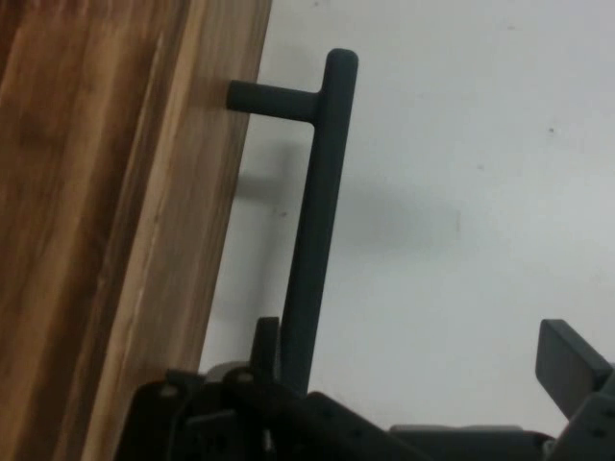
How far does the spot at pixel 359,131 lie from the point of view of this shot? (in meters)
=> 0.326 meters
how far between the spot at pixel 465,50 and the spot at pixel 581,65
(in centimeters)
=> 6.4 centimeters
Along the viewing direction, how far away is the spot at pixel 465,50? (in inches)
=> 13.2 inches
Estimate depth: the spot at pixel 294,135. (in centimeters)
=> 33.2 centimeters
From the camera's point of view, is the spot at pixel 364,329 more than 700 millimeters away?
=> no
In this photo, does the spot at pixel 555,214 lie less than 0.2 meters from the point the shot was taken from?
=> no
